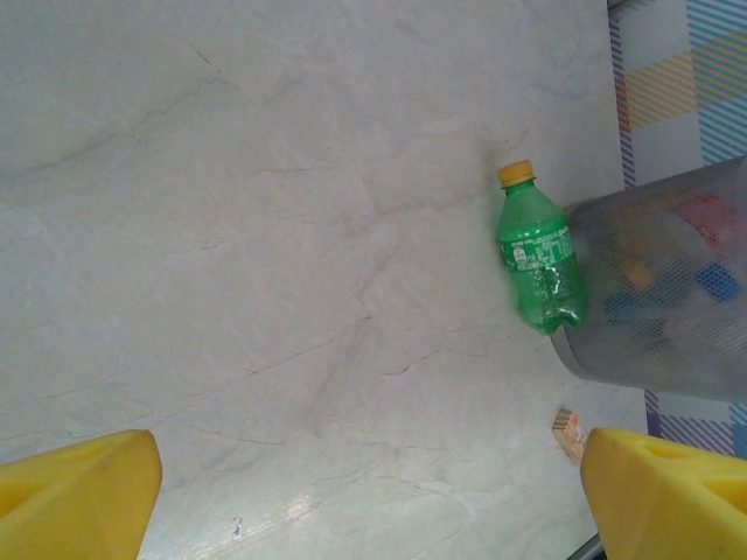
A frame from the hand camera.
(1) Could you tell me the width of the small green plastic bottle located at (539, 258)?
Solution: Around 0.060 m.
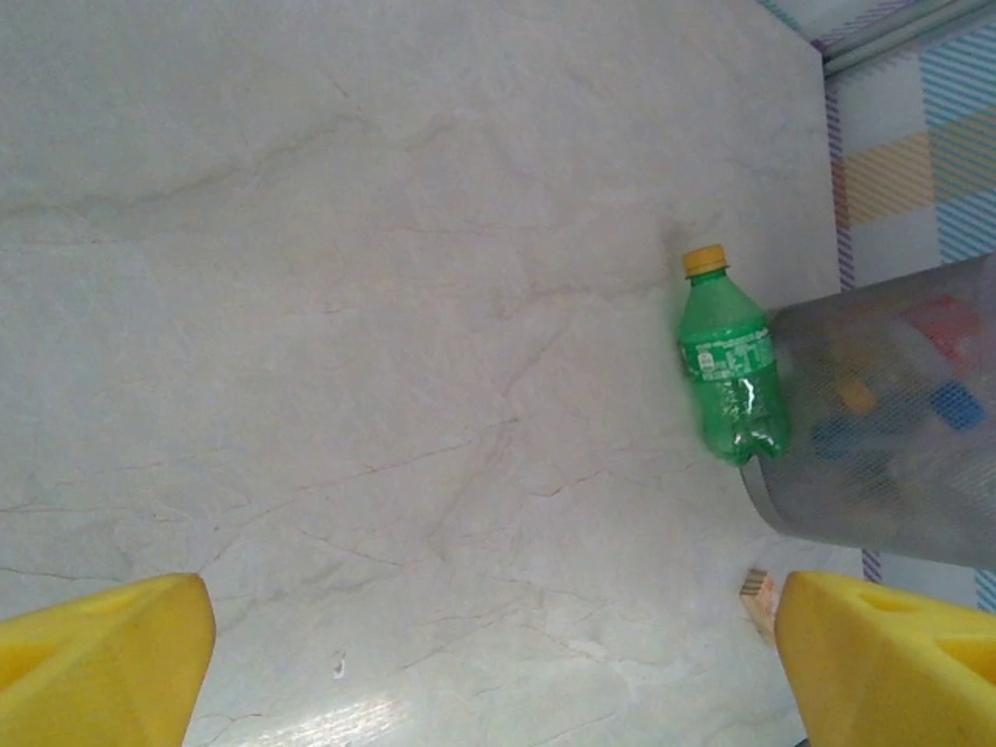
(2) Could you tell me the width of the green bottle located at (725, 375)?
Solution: Around 0.062 m.
